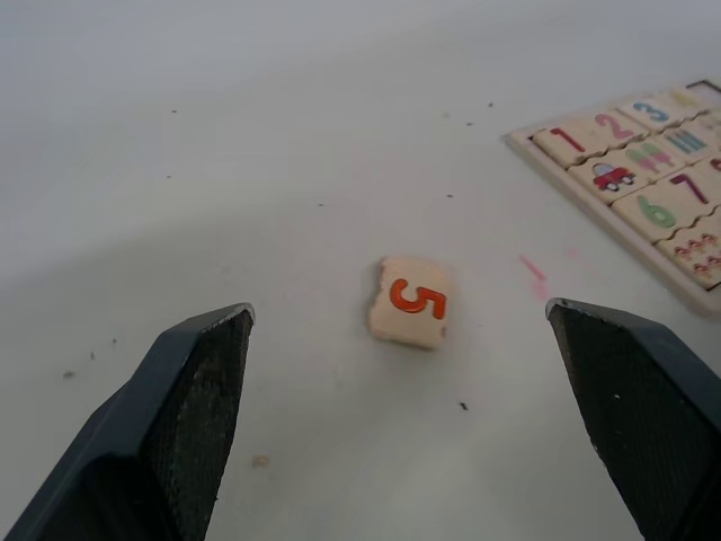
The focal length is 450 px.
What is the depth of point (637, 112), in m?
0.265
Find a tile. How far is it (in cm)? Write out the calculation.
Pixel: (409, 312)
Opposite edges: (379, 294), (447, 308)
Span in pixels = √((447 − 379)² + (308 − 294)²) = 69 px
True span ≈ 2.6 cm
Depth = focal length × true span / span in pixels = 450 × 2.6 / 69 = 17.0 cm
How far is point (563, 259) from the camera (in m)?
0.193
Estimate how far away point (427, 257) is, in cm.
18.3
